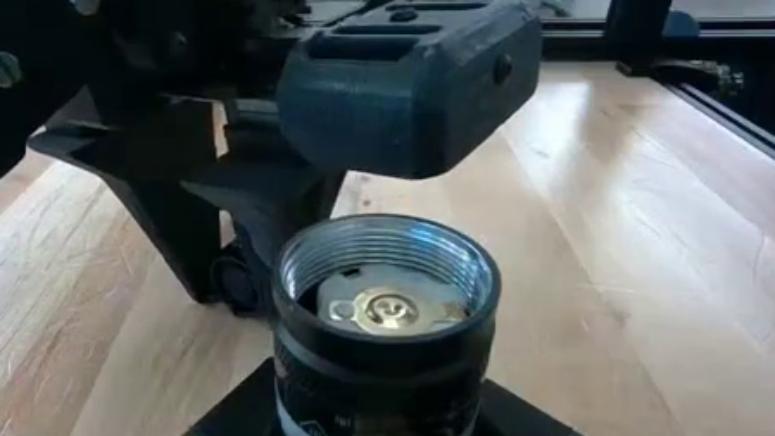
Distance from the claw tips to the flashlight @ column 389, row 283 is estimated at 1.4 inches.
